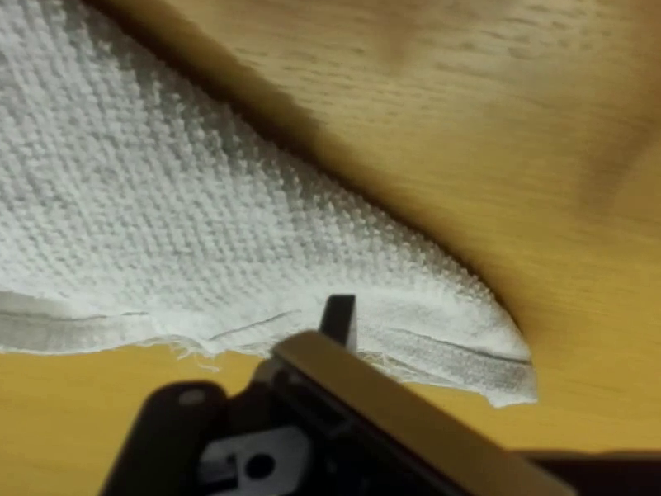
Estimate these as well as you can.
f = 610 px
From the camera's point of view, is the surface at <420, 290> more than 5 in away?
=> Yes
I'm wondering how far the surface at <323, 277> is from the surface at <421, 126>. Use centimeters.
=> Close to 6.4 cm.
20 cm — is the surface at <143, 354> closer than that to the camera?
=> No
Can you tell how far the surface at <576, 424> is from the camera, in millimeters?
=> It's about 321 mm away.
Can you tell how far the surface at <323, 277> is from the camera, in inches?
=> I'd say 8.4 in.
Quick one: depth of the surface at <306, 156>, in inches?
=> It's roughly 7.9 in from the lens.
